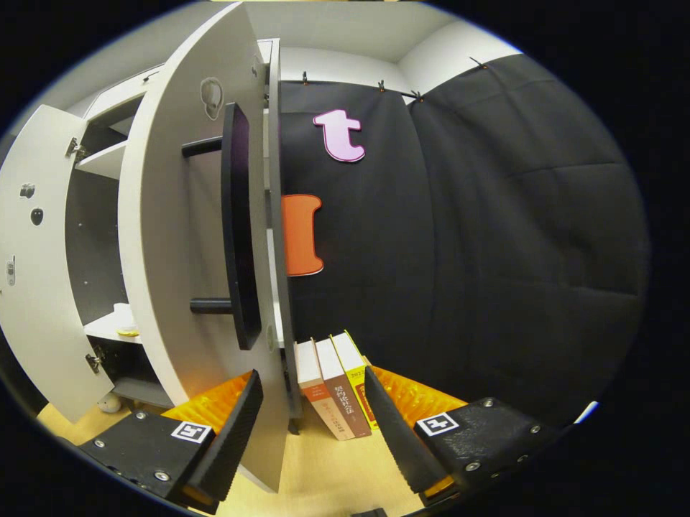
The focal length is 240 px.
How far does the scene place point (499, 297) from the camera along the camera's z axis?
635 millimetres

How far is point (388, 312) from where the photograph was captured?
2.386 ft

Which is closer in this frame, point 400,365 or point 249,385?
point 249,385

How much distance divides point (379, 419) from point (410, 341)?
0.750 meters

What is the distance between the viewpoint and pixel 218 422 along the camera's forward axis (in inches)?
2.52

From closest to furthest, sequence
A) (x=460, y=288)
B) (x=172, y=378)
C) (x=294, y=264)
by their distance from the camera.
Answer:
(x=172, y=378)
(x=294, y=264)
(x=460, y=288)

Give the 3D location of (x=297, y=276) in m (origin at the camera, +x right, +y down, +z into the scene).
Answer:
(-0.127, 0.053, 0.598)

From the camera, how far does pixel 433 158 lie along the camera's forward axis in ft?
2.742

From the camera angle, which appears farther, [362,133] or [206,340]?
[362,133]

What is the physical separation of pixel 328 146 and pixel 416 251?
49.0 centimetres

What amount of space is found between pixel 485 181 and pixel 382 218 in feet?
1.396

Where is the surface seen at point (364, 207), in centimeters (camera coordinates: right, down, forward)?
(6.2, -17.7, 69.3)

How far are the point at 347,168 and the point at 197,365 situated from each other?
70.7cm

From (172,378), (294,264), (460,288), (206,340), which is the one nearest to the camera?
(172,378)

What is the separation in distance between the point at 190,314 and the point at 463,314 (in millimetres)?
875

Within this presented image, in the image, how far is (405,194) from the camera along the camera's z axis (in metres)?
0.766

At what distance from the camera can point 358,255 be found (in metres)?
0.683

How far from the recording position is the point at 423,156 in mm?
862

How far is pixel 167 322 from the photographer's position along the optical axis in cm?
7.5

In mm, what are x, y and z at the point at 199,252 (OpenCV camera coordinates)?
(-80, -4, 108)

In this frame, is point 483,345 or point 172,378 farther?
point 483,345

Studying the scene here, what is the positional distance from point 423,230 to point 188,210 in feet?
2.597

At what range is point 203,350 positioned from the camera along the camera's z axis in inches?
3.86
